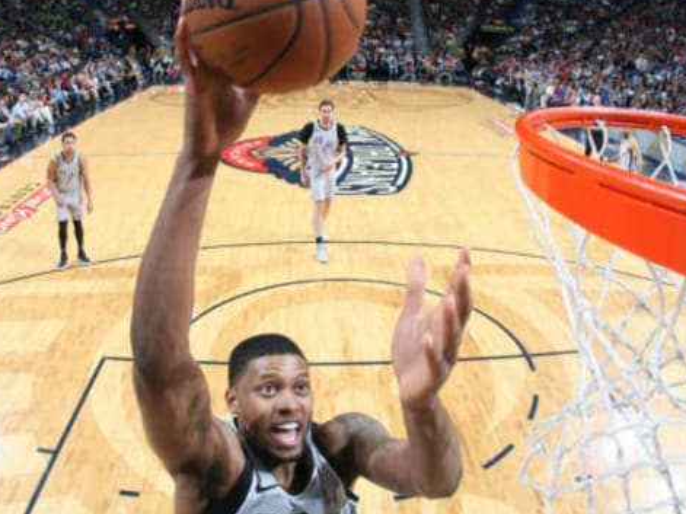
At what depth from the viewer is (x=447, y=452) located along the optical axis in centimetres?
131

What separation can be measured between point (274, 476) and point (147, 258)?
68cm

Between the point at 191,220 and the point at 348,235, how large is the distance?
723cm

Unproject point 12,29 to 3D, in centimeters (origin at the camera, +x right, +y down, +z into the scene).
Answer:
(-1241, -854, 2420)

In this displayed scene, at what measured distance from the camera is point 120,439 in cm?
461

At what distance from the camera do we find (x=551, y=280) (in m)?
7.45

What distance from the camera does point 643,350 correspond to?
3.52m

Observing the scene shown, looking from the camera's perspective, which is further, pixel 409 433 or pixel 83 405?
pixel 83 405

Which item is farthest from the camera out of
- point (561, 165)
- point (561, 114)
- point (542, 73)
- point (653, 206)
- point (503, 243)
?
point (542, 73)

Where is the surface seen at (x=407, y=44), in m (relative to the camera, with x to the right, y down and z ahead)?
(2.49, -8.33, 26.37)

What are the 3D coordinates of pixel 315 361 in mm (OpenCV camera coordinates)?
(-234, 873, 5576)

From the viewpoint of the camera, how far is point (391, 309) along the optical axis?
658cm

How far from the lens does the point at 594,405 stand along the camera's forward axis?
128 inches

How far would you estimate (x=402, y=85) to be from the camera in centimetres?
2220

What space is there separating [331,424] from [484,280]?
573cm

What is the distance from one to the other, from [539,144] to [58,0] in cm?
3004

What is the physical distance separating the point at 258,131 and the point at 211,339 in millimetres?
8949

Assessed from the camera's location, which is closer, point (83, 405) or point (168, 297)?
point (168, 297)

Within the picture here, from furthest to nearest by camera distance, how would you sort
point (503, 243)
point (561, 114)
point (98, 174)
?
point (98, 174) > point (503, 243) > point (561, 114)

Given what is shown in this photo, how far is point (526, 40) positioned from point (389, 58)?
6421 mm

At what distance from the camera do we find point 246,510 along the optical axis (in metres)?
1.50

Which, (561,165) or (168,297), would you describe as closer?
(168,297)

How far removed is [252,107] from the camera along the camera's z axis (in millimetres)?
1331
